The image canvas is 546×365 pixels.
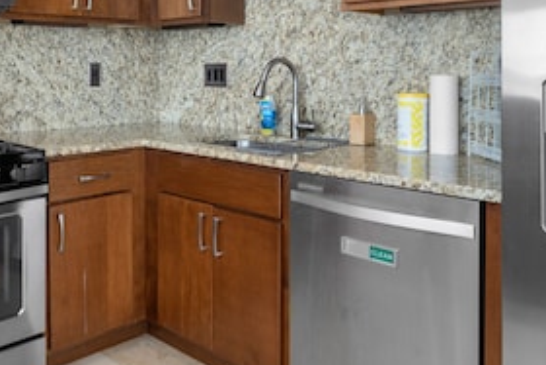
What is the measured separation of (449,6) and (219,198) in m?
1.09

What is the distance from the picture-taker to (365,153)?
2.41 meters

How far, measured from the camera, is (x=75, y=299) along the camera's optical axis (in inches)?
98.2

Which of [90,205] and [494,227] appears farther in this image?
[90,205]

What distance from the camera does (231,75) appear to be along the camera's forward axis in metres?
3.15

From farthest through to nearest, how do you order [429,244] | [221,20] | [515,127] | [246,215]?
[221,20] > [246,215] > [429,244] > [515,127]

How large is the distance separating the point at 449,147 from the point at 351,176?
53cm

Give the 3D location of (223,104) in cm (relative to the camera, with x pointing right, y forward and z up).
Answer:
(-26, 319, 41)

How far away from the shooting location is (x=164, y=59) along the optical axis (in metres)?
3.45

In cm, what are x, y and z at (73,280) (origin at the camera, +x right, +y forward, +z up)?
(-82, 248, -40)

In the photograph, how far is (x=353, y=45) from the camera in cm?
270

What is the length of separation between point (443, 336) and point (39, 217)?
140cm

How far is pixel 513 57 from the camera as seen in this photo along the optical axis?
5.04 feet

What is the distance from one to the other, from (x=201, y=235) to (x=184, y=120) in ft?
3.51

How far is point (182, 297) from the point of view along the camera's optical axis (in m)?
2.65

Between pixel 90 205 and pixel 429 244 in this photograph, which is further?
pixel 90 205

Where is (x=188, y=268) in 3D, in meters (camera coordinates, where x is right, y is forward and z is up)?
(-0.36, 2.61, -0.35)

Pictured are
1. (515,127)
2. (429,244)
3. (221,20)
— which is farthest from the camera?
(221,20)

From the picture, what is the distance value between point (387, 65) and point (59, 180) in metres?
1.41

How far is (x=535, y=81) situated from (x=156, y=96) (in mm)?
2342

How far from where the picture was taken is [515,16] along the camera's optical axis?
1.52m

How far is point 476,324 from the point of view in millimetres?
1842

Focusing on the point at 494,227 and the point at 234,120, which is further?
the point at 234,120
